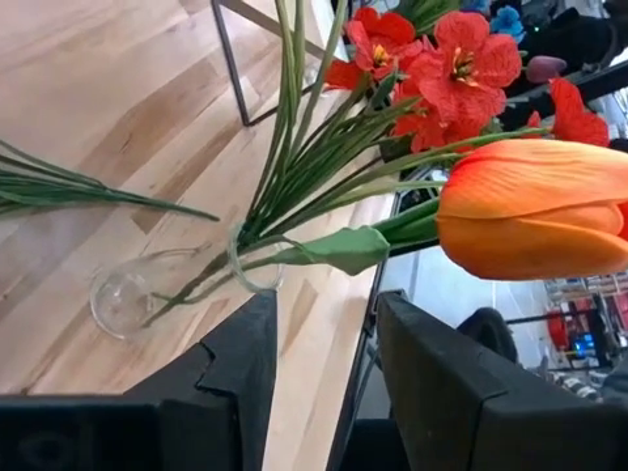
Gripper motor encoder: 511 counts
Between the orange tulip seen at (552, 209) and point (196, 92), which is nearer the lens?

the orange tulip seen at (552, 209)

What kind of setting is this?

It looks like a cluttered indoor workspace with a wooden table.

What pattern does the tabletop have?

It has wood grain in planks of lighter and darker brown.

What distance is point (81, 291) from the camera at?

0.301 m

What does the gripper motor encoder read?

The gripper motor encoder reads 511 counts.

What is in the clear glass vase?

Green flower stems

